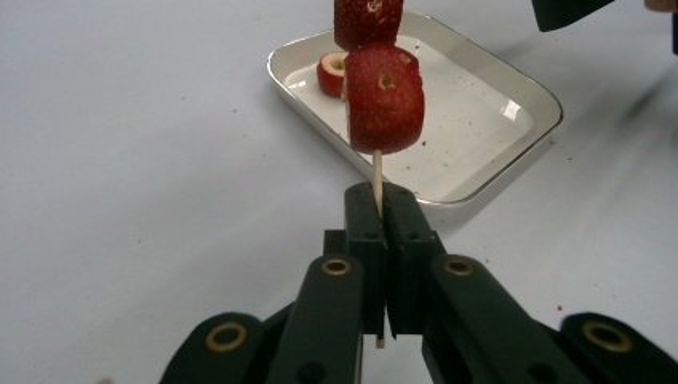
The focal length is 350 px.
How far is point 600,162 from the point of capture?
0.730ft

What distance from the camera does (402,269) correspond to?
0.246 feet

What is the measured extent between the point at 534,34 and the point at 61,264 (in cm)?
38.8

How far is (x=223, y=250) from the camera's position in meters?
0.153

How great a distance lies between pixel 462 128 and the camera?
22.0 centimetres

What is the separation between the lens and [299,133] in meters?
0.203

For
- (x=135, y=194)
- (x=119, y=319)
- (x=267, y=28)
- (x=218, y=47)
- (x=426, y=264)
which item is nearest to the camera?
(x=426, y=264)

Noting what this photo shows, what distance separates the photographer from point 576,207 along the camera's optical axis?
0.644ft

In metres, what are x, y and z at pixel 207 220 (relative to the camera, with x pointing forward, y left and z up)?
(0.161, 0.062, -0.013)

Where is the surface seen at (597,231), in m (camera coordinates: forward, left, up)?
(0.187, -0.140, -0.021)

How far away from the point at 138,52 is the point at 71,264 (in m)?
0.154

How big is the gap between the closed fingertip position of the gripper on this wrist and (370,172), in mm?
65

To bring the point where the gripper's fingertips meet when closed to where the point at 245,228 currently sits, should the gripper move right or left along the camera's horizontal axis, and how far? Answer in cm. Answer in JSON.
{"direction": "left", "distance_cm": 5.3}

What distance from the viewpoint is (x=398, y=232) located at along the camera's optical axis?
0.258 feet

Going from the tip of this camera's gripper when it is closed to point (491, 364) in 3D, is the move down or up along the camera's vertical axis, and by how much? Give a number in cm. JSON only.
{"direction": "down", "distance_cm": 1.6}

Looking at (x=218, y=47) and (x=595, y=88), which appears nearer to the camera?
(x=218, y=47)

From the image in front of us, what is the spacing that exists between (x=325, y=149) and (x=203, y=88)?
88 mm

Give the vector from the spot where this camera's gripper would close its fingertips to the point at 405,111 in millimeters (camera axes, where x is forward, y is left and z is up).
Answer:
(-25, -7, 28)

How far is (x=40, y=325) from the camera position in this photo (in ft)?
0.416

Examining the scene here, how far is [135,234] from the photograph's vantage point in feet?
0.501

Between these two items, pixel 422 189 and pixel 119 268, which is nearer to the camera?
pixel 119 268

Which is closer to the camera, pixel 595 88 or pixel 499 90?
pixel 499 90

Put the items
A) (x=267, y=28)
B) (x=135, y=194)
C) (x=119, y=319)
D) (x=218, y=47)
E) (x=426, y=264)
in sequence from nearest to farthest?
(x=426, y=264) < (x=119, y=319) < (x=135, y=194) < (x=218, y=47) < (x=267, y=28)

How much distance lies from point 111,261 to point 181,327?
43 millimetres

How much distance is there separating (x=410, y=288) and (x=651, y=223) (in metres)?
0.202

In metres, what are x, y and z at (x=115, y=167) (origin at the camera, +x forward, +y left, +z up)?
(0.172, 0.112, 0.013)

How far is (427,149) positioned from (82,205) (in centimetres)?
17.9
